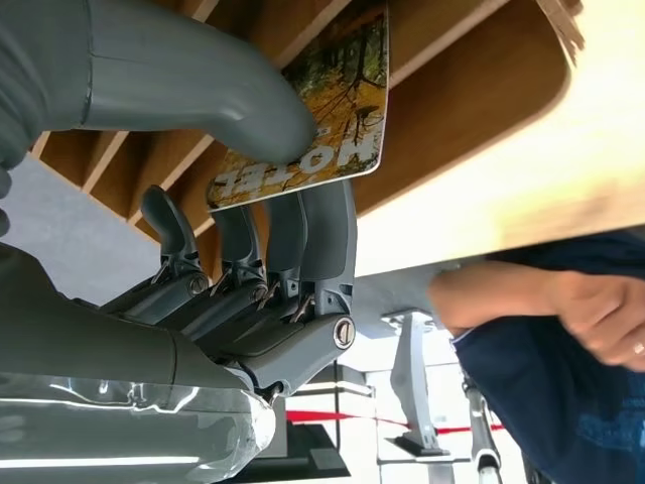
Operator: How far from the camera would you say pixel <573, 363> is? Tell me briefly.
Robot: Estimated at 0.570 metres.
Operator: Camera distance of pixel <587, 453>? Tell me briefly.
Robot: The depth is 0.529 metres.
Operator: what depth is pixel <638, 432> at
Tell me briefly.
Robot: The depth is 0.521 metres.
Operator: In this picture, how far from the camera is pixel <566, 446>? Tell me briefly.
Robot: It's about 0.538 metres away.
Operator: I want to know how far pixel <587, 453> is from pixel <573, 363>. Tell me briefly.
Robot: 0.108 metres
Operator: Please estimate how far pixel <535, 389> lies from pixel <566, 446>. Tell me briefly.
Robot: Around 0.073 metres.
